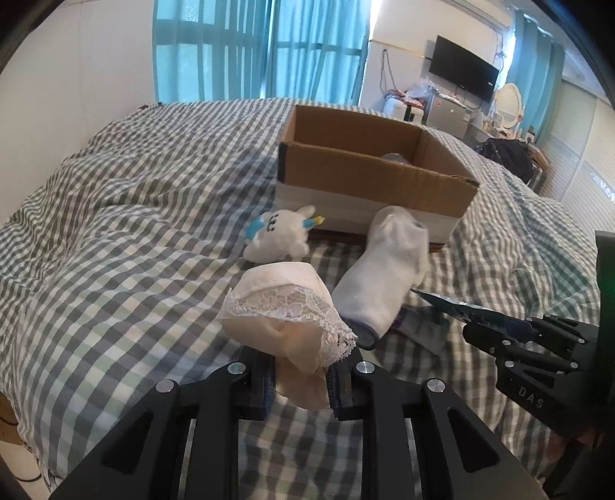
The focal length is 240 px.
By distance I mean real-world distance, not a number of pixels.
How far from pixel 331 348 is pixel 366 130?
0.353 meters

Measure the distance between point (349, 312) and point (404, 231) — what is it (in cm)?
7.9

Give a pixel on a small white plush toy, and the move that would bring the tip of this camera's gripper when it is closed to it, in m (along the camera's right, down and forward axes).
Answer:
(283, 237), offset (-0.013, -0.057, 0.073)

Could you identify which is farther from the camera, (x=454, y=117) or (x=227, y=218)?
(x=454, y=117)

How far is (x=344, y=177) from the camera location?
200 millimetres

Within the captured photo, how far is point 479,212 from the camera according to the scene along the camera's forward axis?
326mm

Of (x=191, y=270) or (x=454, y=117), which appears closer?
(x=191, y=270)

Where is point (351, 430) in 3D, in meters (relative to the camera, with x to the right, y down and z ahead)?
(0.039, 0.123, 0.139)

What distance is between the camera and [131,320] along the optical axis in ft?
0.398

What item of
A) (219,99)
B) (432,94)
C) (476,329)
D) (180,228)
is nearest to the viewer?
(476,329)

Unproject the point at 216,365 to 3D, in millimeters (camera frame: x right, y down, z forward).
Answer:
(-54, 68, 139)

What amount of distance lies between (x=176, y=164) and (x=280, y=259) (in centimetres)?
26.6

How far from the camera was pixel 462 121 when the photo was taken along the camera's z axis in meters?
1.369

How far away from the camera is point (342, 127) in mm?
321

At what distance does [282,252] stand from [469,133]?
243.7 cm

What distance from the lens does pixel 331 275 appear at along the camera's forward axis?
0.221 meters

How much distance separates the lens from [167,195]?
27.9 cm

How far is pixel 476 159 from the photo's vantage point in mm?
496
